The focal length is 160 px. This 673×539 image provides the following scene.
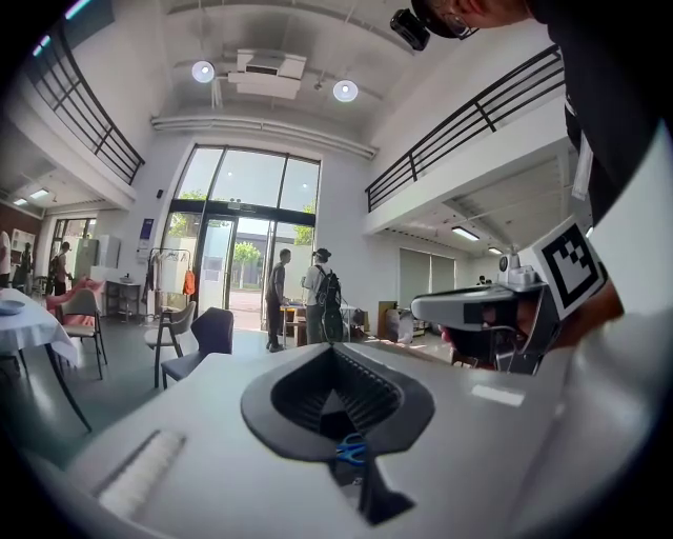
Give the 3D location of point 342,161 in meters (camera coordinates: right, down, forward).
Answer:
(0.261, -3.127, 4.189)

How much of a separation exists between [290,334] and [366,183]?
14.952 feet

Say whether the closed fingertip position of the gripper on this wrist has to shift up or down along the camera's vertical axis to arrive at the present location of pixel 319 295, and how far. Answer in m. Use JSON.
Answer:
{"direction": "down", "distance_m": 0.319}

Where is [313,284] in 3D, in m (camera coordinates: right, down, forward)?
(-0.264, 0.238, 2.110)

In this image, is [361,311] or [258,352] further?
[361,311]

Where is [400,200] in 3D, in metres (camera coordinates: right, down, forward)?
(1.363, -1.364, 2.968)

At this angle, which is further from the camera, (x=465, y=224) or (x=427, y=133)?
(x=465, y=224)

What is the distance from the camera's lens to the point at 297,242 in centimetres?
380.5

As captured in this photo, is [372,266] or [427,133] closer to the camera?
[427,133]

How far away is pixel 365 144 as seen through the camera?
4.156m

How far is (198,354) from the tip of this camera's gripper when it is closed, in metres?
1.622

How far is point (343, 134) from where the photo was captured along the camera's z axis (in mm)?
4031

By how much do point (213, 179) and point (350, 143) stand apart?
12.459ft

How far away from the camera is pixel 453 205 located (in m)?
2.447

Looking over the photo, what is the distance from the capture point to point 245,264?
11.097 ft

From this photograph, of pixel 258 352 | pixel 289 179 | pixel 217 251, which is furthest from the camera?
pixel 289 179

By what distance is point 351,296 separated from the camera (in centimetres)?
396.0

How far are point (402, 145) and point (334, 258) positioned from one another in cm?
318.7

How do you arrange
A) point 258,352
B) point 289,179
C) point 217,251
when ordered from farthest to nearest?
point 289,179
point 217,251
point 258,352

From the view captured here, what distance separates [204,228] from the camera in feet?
9.881

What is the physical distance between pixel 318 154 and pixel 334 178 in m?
0.906

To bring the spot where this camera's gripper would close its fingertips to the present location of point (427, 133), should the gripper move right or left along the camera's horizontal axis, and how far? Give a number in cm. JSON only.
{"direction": "right", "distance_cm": 182.1}

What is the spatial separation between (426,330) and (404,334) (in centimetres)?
140.0

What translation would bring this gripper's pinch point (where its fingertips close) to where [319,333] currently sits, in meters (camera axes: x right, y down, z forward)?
(-0.197, 0.819, 1.885)

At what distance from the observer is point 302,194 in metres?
3.961

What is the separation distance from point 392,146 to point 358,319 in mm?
4476

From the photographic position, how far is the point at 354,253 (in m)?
4.104
